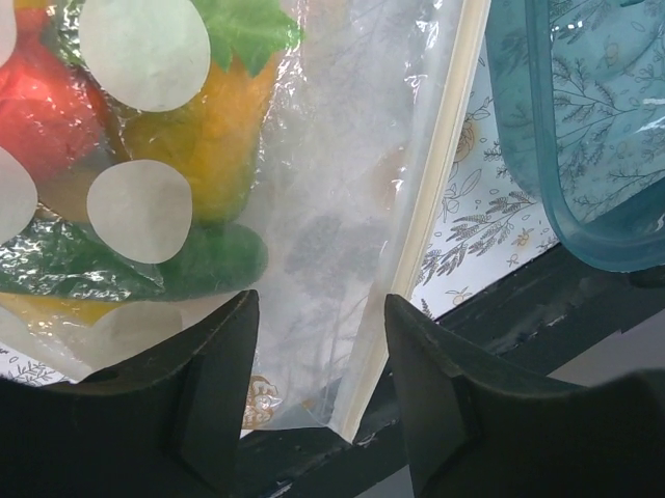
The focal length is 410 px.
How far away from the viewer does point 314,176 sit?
0.23 m

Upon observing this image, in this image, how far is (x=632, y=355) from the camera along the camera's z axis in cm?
38.6

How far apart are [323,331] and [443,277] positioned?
92 millimetres

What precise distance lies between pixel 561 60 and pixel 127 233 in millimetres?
268

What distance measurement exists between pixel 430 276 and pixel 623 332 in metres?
0.22

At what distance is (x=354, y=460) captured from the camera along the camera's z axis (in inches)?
12.87

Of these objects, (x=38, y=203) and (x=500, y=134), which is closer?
(x=38, y=203)

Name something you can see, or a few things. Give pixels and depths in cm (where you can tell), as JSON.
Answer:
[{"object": "red tomato", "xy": [42, 105], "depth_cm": 9.8}, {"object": "fake food", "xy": [223, 125]}, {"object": "bag", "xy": [333, 197], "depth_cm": 23.8}]

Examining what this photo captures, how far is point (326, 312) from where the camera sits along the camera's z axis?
26.8cm

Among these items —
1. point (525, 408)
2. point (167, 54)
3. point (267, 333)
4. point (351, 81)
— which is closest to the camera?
point (525, 408)

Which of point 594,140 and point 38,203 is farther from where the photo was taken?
point 594,140

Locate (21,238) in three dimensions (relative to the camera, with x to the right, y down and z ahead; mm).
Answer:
(-80, -4, 107)

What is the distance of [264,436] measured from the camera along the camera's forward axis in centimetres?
29.3

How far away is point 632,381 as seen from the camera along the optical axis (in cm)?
3.6

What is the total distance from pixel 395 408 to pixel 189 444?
270 millimetres

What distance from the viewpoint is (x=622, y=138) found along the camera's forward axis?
285mm

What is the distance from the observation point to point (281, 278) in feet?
0.82

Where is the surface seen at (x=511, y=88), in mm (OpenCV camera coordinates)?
(114, -100, 246)
